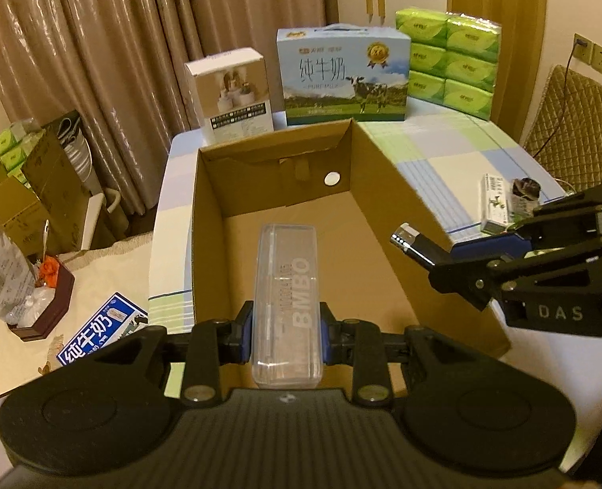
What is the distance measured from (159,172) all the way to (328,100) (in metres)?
1.302

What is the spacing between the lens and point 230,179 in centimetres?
39.9

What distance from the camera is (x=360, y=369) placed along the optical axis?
7.3 cm

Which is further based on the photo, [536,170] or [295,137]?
[536,170]

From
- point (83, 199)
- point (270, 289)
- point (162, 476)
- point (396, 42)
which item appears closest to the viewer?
point (162, 476)

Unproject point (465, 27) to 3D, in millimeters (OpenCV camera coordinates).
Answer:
(385, -488, 461)

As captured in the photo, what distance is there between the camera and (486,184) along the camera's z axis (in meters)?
0.427

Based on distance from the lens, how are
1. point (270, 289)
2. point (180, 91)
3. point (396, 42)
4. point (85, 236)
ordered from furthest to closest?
point (180, 91)
point (85, 236)
point (396, 42)
point (270, 289)

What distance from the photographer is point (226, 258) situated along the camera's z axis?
398 mm

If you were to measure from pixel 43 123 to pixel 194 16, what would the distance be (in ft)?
3.342

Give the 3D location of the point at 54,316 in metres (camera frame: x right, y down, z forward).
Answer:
(-0.714, 0.219, 0.624)

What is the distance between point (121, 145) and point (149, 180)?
27.7 cm

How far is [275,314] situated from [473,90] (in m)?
0.754

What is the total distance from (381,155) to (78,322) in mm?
844

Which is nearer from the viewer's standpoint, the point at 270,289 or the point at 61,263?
the point at 270,289

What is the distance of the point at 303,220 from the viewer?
0.436 metres

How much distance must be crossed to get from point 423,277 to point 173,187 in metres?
0.453

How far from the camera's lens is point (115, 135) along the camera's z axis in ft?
4.120

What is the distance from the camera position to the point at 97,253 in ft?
2.591

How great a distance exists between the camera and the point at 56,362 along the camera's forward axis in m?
0.554

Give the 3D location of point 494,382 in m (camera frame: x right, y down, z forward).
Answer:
(0.049, 0.035, 0.057)

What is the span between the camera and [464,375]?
62mm
